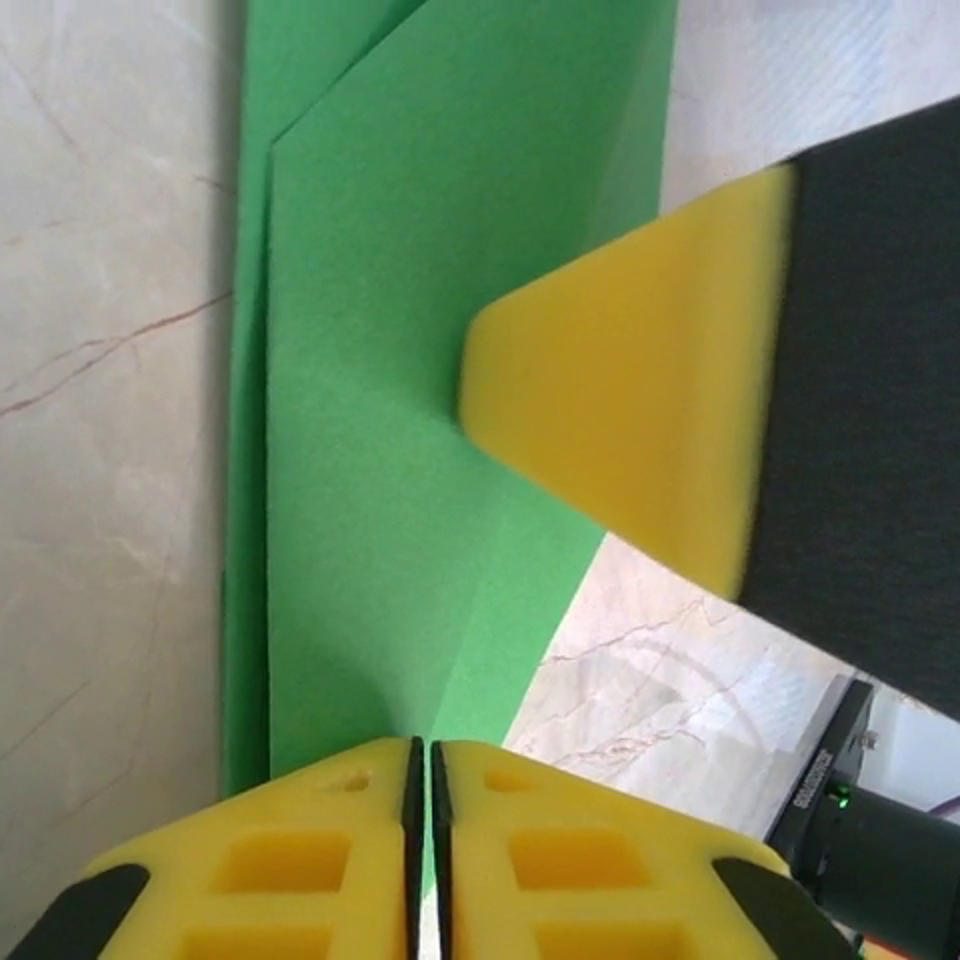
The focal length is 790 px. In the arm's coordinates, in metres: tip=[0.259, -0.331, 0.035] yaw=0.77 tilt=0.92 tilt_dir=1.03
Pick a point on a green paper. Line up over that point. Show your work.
Green paper: at (487, 145)
Going straight down, the gripper lands at: (327, 732)
Offset right in the image ≈ 0.021 m
Offset up in the image ≈ 0.074 m
Image right, in the arm's axes = (cos(yaw), sin(yaw)) = (cos(0.77), sin(0.77)) = (0.718, 0.696)
Image up, in the arm's axes = (-sin(yaw), cos(yaw)) = (-0.696, 0.718)
Move = offset right × image right + offset up × image up = 0.021 × (0.718, 0.696) + 0.074 × (-0.696, 0.718) = (-0.036, 0.068) m
Goal = tip + move = (0.259, -0.331) + (-0.036, 0.068) = (0.223, -0.263) m
Length of the move = √((-0.036)² + 0.068²) = 0.077 m
Already lined up (within 0.02 m)? 0.077 ≥ 0.02, so no
